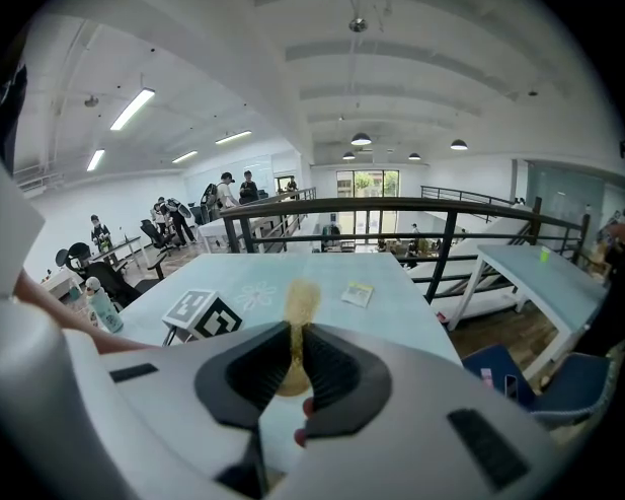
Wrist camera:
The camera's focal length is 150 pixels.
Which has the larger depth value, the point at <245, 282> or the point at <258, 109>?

the point at <258, 109>

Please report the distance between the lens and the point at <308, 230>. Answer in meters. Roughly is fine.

3.6 meters

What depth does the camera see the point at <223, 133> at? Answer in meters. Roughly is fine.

3.8 meters

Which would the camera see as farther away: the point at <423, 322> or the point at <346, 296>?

the point at <346, 296>

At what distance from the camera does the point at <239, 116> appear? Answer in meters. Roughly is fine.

3.2 meters

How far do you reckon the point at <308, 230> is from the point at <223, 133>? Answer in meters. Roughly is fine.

4.4 meters

